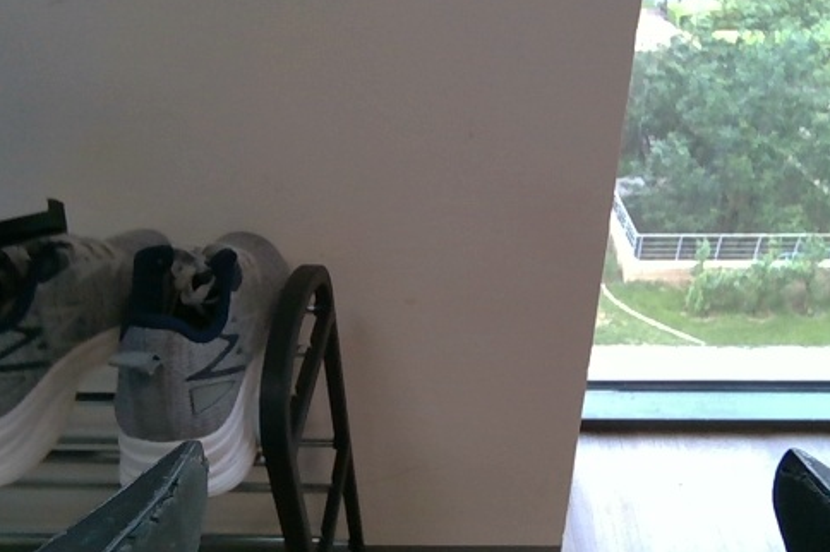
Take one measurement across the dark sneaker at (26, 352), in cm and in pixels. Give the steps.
Real size ≈ 12.4 cm
Edge pixels: (26, 245), (26, 470)
Apparent size = 470 - 245 = 225 px
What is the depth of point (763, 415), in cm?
118.4
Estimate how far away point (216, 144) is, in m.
0.552
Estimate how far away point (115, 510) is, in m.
0.081
